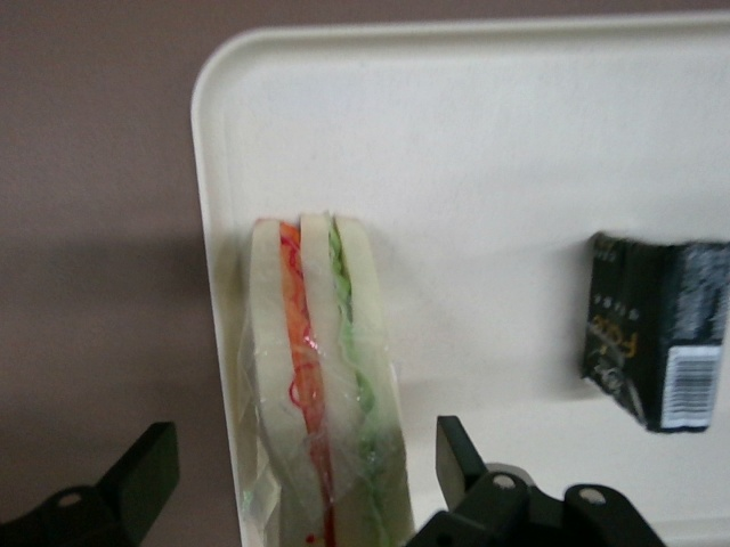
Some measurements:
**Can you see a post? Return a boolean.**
false

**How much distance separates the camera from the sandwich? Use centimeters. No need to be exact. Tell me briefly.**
Roughly 14cm.

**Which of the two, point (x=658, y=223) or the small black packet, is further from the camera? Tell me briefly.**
Point (x=658, y=223), I'd say.

